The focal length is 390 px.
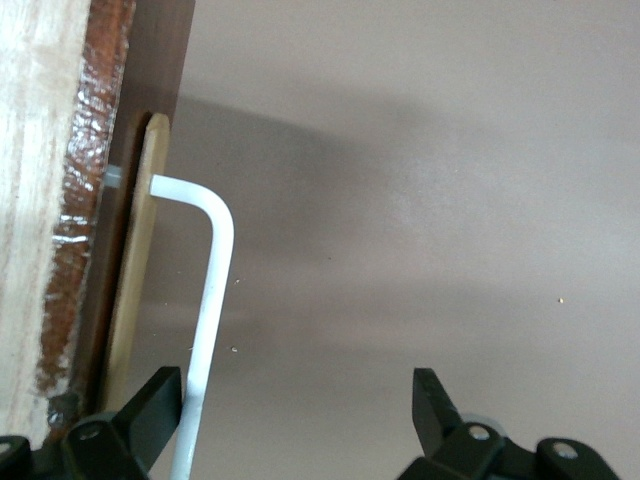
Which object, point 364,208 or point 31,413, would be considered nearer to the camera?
point 31,413

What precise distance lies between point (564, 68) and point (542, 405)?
12.99 inches

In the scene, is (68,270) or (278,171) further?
(278,171)

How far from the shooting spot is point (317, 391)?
330 millimetres

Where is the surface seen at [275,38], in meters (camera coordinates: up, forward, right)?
(0.160, 0.299, -0.037)

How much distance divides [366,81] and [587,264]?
286mm

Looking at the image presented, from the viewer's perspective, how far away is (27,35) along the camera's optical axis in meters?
0.105

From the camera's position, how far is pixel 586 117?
373 millimetres

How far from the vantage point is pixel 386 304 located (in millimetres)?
339

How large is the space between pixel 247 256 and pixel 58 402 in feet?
0.651

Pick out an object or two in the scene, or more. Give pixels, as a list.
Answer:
- handle bar (207,321)

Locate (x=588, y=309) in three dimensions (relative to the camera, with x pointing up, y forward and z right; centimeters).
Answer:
(-6.7, 39.2, 27.1)

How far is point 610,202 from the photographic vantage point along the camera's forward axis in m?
0.388

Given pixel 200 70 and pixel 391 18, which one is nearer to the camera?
pixel 200 70

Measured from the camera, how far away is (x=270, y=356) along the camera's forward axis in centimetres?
31.8

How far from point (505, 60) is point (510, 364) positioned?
28.5cm

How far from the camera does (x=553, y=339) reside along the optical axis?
38.5 cm

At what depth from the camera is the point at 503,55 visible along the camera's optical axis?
1.138 ft
